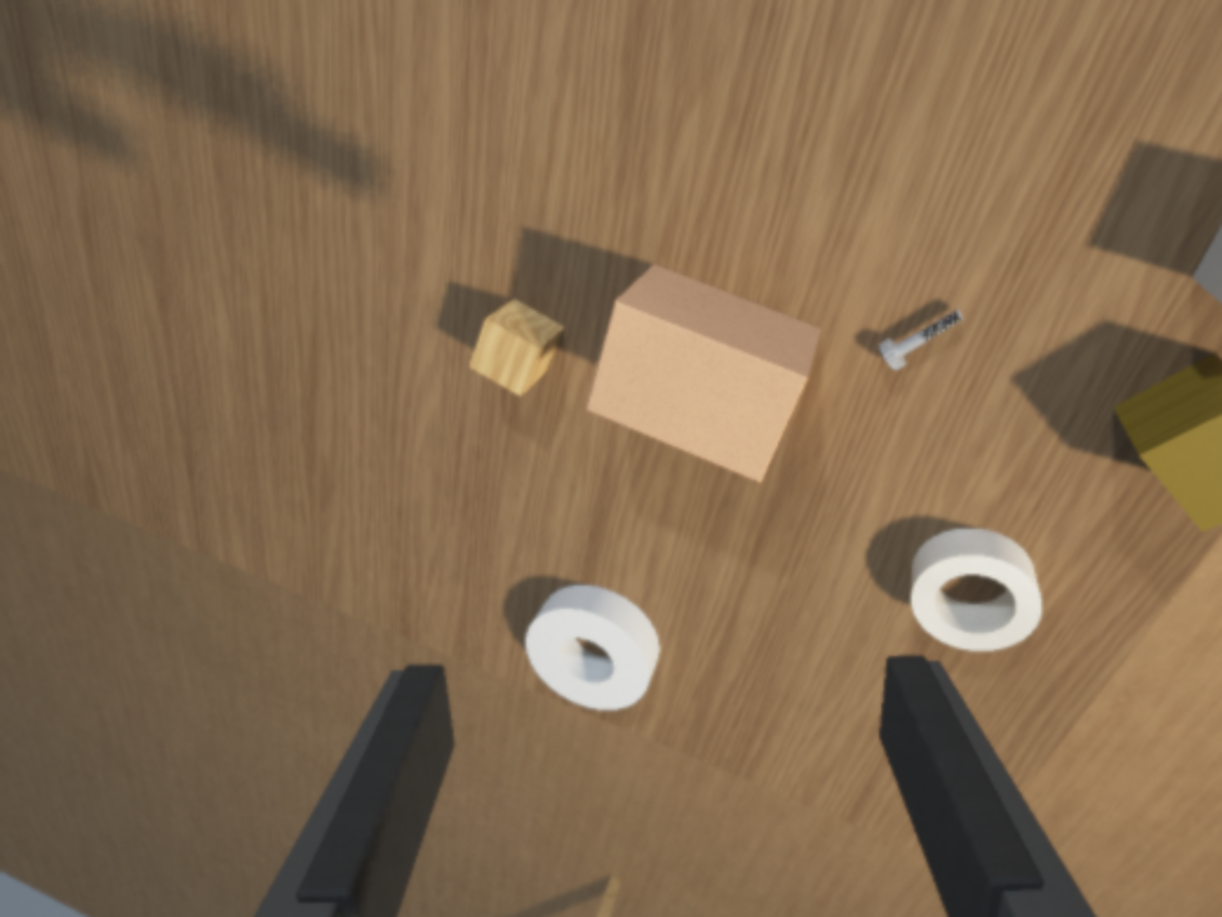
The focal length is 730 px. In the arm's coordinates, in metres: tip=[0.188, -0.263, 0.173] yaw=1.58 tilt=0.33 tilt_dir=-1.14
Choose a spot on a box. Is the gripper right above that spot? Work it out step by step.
Box: at (701, 370)
Where the gripper would land: (801, 319)
Error right in the picture ≈ -0.029 m
Error up in the picture ≈ -0.004 m
Picture right, in the arm's axes = (cos(yaw), sin(yaw)) = (cos(1.58), sin(1.58)) = (-0.009, 1.000)
Picture up, in the arm's axes = (-sin(yaw), cos(yaw)) = (-1.000, -0.009)
Move = error right · picture right + error up · picture up = -0.029 · (-0.009, 1.000) + (-0.004) · (-1.000, -0.009) = (0.004, -0.029) m
Goal = tip + move = (0.188, -0.263) + (0.004, -0.029) = (0.192, -0.292) m
Distance to move = √(0.004² + (-0.029)²) = 0.029 m
Lined up (within 0.02 m)? 0.029 ≥ 0.02, so no
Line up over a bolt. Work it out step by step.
Bolt: at (917, 339)
Where the gripper would land: (801, 319)
Error right in the picture ≈ 0.045 m
Error up in the picture ≈ -0.001 m
Picture right, in the arm's axes = (cos(yaw), sin(yaw)) = (cos(1.58), sin(1.58)) = (-0.009, 1.000)
Picture up, in the arm's axes = (-sin(yaw), cos(yaw)) = (-1.000, -0.009)
Move = error right · picture right + error up · picture up = 0.045 · (-0.009, 1.000) + (-0.001) · (-1.000, -0.009) = (0.001, 0.045) m
Goal = tip + move = (0.188, -0.263) + (0.001, 0.045) = (0.189, -0.218) m
Distance to move = √(0.001² + 0.045²) = 0.045 m
Lined up already (within 0.02 m)? 0.045 ≥ 0.02, so no
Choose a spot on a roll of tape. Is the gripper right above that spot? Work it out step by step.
Roll of tape: at (985, 617)
Where the gripper would land: (801, 319)
Error right in the picture ≈ 0.090 m
Error up in the picture ≈ -0.127 m
Picture right, in the arm's axes = (cos(yaw), sin(yaw)) = (cos(1.58), sin(1.58)) = (-0.009, 1.000)
Picture up, in the arm's axes = (-sin(yaw), cos(yaw)) = (-1.000, -0.009)
Move = error right · picture right + error up · picture up = 0.090 · (-0.009, 1.000) + (-0.127) · (-1.000, -0.009) = (0.126, 0.091) m
Goal = tip + move = (0.188, -0.263) + (0.126, 0.091) = (0.314, -0.172) m
Distance to move = √(0.126² + 0.091²) = 0.155 m
Lined up (within 0.02 m)? 0.155 ≥ 0.02, so no
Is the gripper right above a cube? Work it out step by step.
Cube: at (515, 346)
Where the gripper would land: (801, 319)
Error right in the picture ≈ -0.116 m
Error up in the picture ≈ -0.013 m
Picture right, in the arm's axes = (cos(yaw), sin(yaw)) = (cos(1.58), sin(1.58)) = (-0.009, 1.000)
Picture up, in the arm's axes = (-sin(yaw), cos(yaw)) = (-1.000, -0.009)
Move = error right · picture right + error up · picture up = -0.116 · (-0.009, 1.000) + (-0.013) · (-1.000, -0.009) = (0.014, -0.116) m
Goal = tip + move = (0.188, -0.263) + (0.014, -0.116) = (0.202, -0.379) m
Distance to move = √(0.014² + (-0.116)²) = 0.117 m
Lined up (within 0.02 m)? 0.117 ≥ 0.02, so no
